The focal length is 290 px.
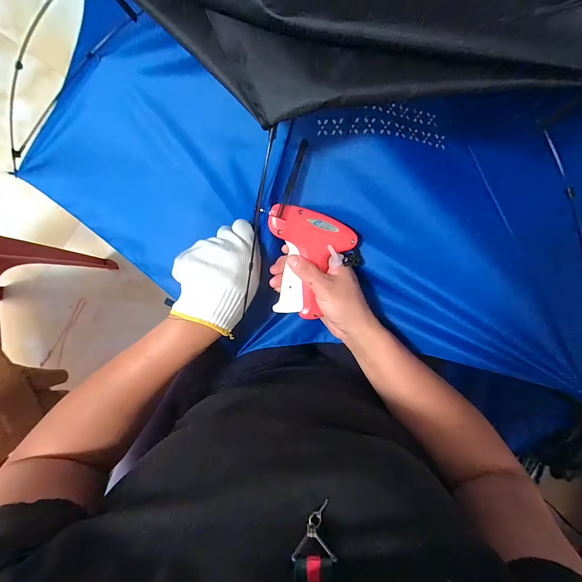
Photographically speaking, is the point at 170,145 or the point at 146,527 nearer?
the point at 146,527

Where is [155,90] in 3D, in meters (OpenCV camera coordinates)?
(-0.156, -0.231, 0.338)

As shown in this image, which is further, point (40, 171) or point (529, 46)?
point (40, 171)

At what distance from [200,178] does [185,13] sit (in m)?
0.163

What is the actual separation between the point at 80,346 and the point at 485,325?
1.066 meters

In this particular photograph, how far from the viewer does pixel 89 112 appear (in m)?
0.360

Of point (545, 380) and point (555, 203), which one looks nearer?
point (555, 203)

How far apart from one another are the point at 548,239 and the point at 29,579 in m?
0.429

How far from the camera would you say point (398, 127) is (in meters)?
0.297

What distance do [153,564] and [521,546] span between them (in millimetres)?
269

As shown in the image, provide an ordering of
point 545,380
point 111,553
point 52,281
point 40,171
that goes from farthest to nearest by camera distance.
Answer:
point 52,281 → point 40,171 → point 545,380 → point 111,553

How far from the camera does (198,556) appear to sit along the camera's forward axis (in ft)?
0.517

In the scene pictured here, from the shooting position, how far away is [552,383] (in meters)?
0.304

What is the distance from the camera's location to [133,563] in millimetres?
152

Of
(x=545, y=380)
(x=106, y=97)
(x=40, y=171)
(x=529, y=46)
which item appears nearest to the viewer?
(x=529, y=46)

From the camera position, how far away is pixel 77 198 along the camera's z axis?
1.318 ft

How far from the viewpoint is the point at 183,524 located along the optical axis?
174 mm

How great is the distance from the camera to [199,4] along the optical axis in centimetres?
22.6

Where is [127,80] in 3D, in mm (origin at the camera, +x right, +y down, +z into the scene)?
(-188, -242, 339)

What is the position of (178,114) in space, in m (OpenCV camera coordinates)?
(-0.131, -0.207, 0.344)

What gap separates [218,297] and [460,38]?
0.973ft

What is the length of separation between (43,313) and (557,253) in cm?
118.6

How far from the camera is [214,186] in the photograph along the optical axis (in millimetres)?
368
